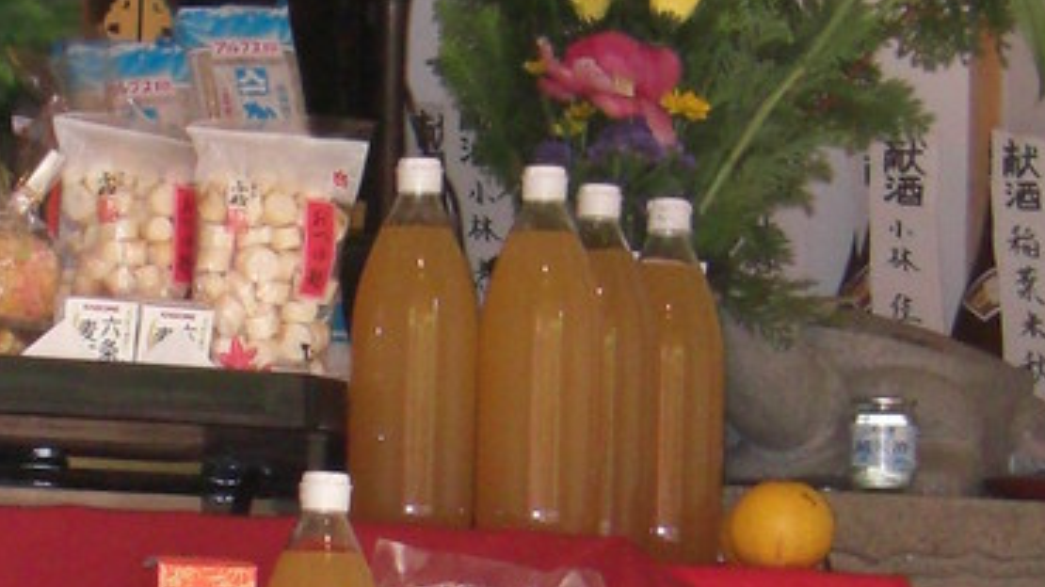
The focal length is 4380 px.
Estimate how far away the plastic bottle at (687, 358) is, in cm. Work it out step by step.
Endpoints: (677, 198), (692, 563)
Actual span ≈ 29.9 cm
Apparent span = √((692 − 677)² + (563 − 198)²) = 365 px
Depth = focal length × actual span / apparent span = 4380 × 29.9 / 365 = 358.8 cm
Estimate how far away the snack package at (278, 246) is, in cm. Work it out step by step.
Endpoints: (275, 129), (275, 369)
Actual span ≈ 19.1 cm
Apparent span = 369 − 129 = 240 px
Depth = focal length × actual span / apparent span = 4380 × 19.1 / 240 = 348.6 cm
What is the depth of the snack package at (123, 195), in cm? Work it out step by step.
Endpoints: (123, 125), (123, 299)
Actual span ≈ 13.8 cm
Apparent span = 299 − 125 = 174 px
Depth = focal length × actual span / apparent span = 4380 × 13.8 / 174 = 347.4 cm
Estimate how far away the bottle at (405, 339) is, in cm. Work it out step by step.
Endpoints: (417, 154), (410, 522)
Actual span ≈ 28.0 cm
Apparent span = √((417 − 410)² + (522 − 154)²) = 368 px
Depth = focal length × actual span / apparent span = 4380 × 28.0 / 368 = 333.3 cm
